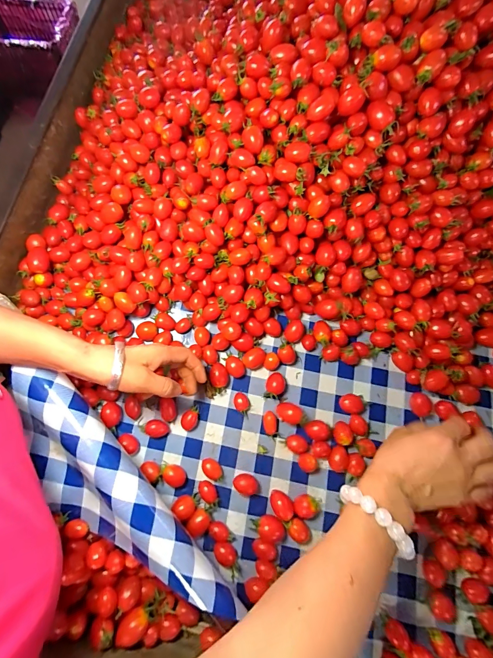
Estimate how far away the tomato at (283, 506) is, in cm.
39.2
